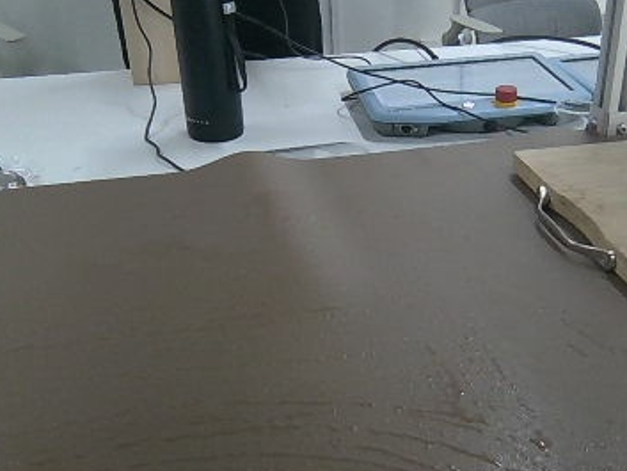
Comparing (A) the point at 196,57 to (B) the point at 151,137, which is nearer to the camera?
(A) the point at 196,57

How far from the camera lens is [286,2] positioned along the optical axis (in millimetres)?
1576

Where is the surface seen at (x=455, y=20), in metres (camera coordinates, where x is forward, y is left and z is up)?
(2.134, -0.366, 0.552)

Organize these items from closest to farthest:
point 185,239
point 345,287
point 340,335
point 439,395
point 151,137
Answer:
point 439,395 → point 340,335 → point 345,287 → point 185,239 → point 151,137

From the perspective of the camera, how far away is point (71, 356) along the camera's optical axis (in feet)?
1.554

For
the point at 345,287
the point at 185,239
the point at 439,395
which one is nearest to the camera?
the point at 439,395

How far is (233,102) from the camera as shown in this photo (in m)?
1.046

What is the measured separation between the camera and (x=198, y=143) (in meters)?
1.052

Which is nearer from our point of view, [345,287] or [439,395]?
[439,395]

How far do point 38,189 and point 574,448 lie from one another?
473 millimetres

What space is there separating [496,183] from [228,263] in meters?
0.233

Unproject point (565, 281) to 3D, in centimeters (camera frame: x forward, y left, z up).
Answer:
(51.8, -16.2, -2.9)

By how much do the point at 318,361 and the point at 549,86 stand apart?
2.533 feet

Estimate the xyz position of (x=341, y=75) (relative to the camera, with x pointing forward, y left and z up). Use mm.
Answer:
(1296, -45, 246)

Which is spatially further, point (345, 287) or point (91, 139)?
point (91, 139)

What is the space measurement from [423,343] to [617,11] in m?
0.377

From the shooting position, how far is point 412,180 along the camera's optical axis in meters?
0.670

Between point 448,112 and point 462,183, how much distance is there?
1.283 feet

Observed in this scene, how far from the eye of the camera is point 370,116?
3.450 feet

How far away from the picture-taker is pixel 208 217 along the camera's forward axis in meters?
0.623

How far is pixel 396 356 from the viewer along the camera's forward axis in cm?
45.7

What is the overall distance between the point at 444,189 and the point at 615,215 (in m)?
0.143

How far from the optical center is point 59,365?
1.528ft
